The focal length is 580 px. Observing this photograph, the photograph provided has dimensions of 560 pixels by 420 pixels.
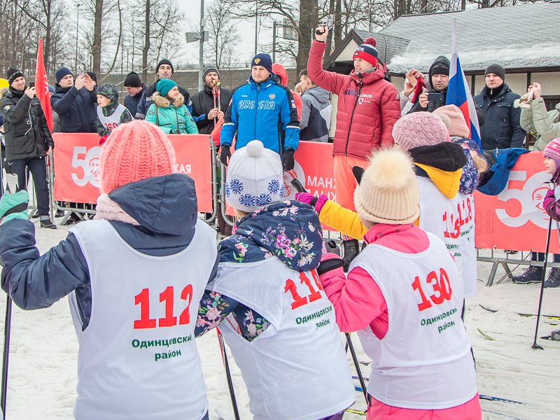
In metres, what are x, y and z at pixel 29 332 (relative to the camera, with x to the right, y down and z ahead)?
(-2.15, 1.05, 4.96)

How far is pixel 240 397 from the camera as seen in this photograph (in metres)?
3.94

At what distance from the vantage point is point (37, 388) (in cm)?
400

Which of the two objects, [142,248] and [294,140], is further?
[294,140]

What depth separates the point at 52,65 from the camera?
30536 millimetres

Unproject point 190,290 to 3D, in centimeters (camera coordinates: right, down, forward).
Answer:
(-34, 30, 217)

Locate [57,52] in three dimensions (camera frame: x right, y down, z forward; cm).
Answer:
(-1189, -838, 3098)

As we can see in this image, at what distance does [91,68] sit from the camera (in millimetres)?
27956

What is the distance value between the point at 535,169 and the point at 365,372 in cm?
346

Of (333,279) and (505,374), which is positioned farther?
(505,374)

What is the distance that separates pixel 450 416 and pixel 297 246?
0.98m

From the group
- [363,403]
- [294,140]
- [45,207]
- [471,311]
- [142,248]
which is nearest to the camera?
[142,248]

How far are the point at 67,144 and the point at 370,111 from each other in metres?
4.72

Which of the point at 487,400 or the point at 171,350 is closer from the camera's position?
the point at 171,350

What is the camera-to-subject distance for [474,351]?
492cm

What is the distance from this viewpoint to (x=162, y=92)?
807 centimetres

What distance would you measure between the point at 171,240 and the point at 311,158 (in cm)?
542

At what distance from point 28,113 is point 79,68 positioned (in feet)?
79.6

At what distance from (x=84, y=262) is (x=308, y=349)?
3.10ft

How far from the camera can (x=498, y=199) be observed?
6.65m

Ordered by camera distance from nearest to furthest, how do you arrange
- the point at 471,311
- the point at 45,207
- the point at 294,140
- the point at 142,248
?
the point at 142,248, the point at 471,311, the point at 294,140, the point at 45,207

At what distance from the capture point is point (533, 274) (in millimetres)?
6826

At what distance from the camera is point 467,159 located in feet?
12.3
